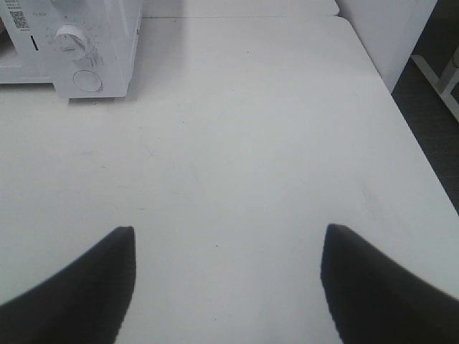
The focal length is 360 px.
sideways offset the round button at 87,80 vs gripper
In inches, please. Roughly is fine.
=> left: 7 inches
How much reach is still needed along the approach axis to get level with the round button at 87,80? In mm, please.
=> roughly 390 millimetres
